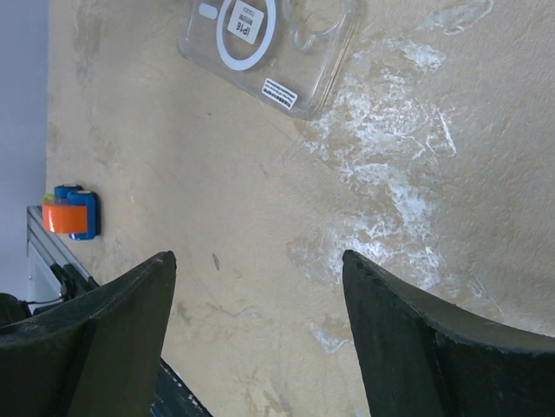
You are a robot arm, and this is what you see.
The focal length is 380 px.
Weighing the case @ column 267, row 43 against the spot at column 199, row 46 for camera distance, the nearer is the case @ column 267, row 43.
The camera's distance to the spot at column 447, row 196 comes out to 0.181 metres.
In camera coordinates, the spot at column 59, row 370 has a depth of 0.062 metres.
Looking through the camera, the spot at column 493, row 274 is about 0.171 metres away.
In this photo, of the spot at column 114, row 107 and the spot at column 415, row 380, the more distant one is the spot at column 114, row 107.
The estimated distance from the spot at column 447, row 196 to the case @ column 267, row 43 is 0.143 metres.
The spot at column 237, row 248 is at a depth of 0.286 metres.
